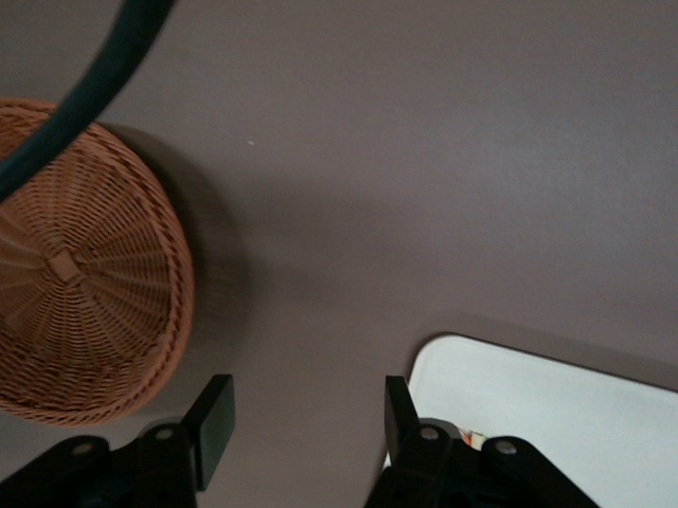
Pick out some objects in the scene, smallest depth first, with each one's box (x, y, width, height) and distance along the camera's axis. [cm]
- white tray: [409, 335, 269, 173]; 37.2 cm
- brown wicker basket: [0, 98, 194, 327]; 39.0 cm

